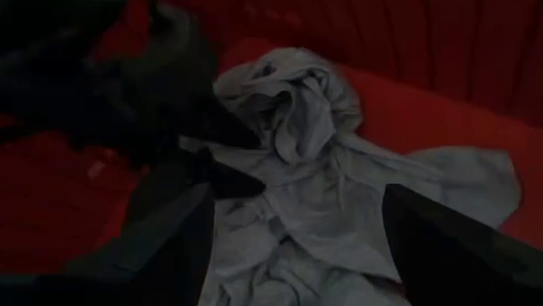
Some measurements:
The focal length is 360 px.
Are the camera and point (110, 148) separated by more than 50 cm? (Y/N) N
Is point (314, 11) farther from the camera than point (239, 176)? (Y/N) Y
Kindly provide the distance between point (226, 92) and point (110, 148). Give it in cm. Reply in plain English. Straight-line distance, point (226, 92) to point (110, 148): 15.6 cm.
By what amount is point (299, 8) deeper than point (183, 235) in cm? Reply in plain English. The depth of point (299, 8) exceeds that of point (183, 235) by 27.3 cm.
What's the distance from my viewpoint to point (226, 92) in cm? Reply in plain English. The estimated depth of point (226, 92) from the camera is 38.0 cm.
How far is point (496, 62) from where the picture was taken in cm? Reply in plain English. Measured from the camera, point (496, 62) is 26.7 cm away.
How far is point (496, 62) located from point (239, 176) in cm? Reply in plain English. Straight-line distance, point (496, 62) to point (239, 176): 21.0 cm.
